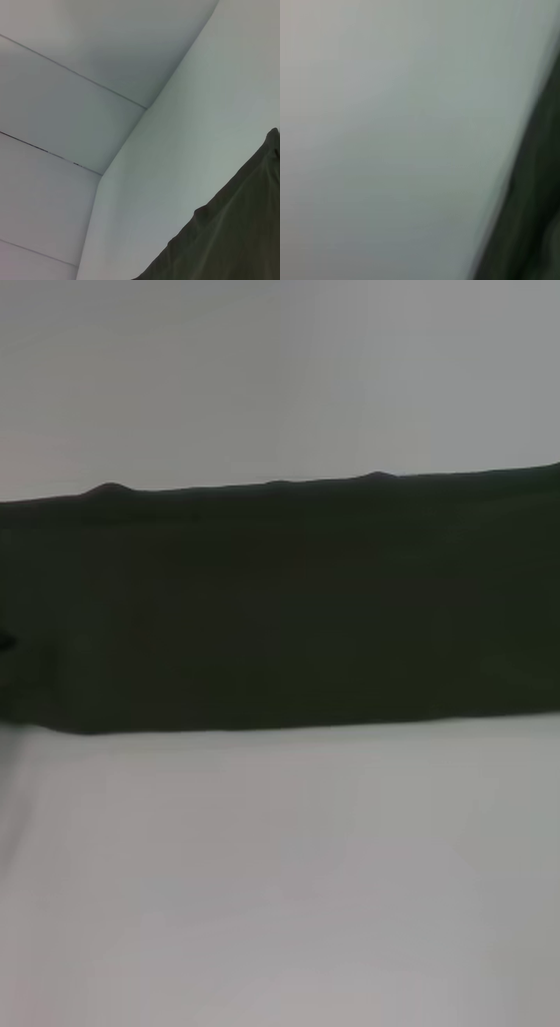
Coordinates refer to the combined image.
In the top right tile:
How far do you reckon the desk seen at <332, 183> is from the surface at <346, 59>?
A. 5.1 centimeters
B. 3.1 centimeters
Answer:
B. 3.1 centimeters
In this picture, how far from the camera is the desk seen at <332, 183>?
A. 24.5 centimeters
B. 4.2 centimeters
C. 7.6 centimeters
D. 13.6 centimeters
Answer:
D. 13.6 centimeters
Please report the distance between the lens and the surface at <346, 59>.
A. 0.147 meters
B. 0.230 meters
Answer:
A. 0.147 meters
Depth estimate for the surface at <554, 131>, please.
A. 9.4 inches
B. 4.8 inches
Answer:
A. 9.4 inches
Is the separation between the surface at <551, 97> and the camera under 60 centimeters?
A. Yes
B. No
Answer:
A. Yes
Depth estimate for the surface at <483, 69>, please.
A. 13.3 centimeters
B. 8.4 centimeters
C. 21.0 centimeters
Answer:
C. 21.0 centimeters
